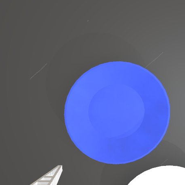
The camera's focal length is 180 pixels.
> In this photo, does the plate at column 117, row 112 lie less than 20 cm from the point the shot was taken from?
No.
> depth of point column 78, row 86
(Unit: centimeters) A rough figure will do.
About 30 cm.
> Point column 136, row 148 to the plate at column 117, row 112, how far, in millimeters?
About 72 mm, straight-line.
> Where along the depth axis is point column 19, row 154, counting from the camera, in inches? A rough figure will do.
Somewhere near 13 in.
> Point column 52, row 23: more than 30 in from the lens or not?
No.
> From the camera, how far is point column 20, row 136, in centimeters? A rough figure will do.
Roughly 33 cm from the viewpoint.
